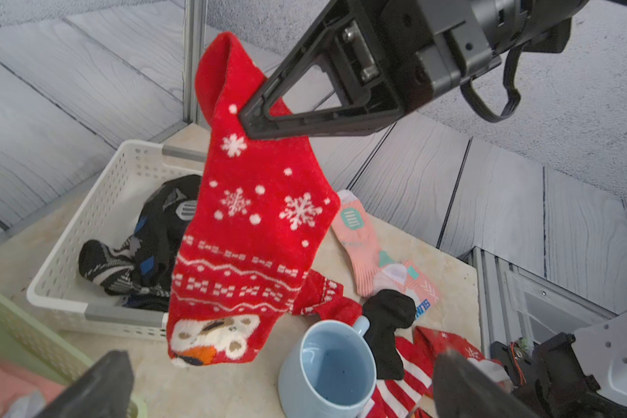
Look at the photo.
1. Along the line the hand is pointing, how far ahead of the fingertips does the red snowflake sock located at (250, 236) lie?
Approx. 10.1 cm.
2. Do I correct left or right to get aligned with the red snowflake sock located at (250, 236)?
Pretty sure it's left.
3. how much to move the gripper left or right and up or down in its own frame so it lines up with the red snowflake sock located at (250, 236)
Move 1.4 cm left and 3.1 cm down.
